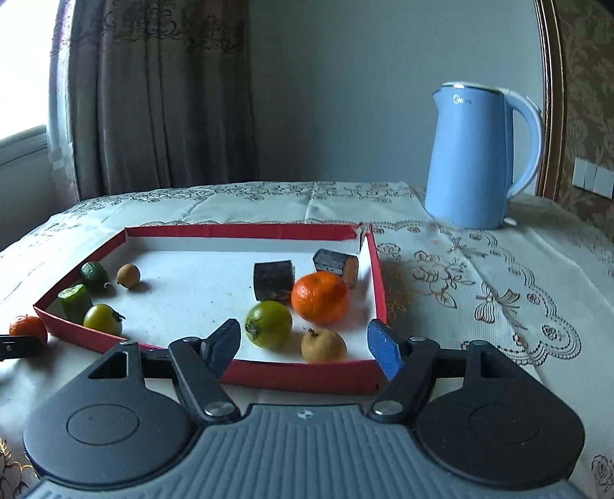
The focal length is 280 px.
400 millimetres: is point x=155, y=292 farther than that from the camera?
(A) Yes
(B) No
(B)
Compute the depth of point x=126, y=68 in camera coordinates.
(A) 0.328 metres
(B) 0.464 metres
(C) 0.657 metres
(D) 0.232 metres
(C)
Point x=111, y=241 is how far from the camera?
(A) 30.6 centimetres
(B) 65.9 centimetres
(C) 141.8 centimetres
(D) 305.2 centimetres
(A)
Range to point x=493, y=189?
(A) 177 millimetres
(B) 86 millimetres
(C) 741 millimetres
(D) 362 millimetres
(D)
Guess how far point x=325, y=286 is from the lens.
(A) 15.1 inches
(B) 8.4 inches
(B)
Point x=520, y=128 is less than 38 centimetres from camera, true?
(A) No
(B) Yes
(A)
